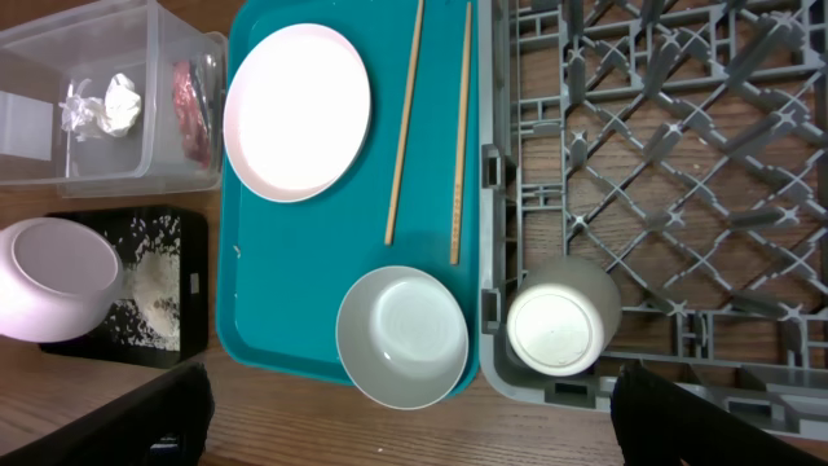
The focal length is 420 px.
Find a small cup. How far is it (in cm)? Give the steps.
Pixel: (564, 310)
Opposite edges: (519, 291), (607, 341)
Apparent size = √((607 - 519)² + (341 - 291)²) = 101 px
True size ≈ 5.6 cm
Depth = focal length · true size / apparent size = 420 · 5.6 / 101 = 23.3 cm
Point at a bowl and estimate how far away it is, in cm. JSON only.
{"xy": [401, 322], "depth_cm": 39.3}
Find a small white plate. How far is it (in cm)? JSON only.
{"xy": [298, 108], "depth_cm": 44.9}
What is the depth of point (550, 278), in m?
0.26
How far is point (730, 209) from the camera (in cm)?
30.0
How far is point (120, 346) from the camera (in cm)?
54.8
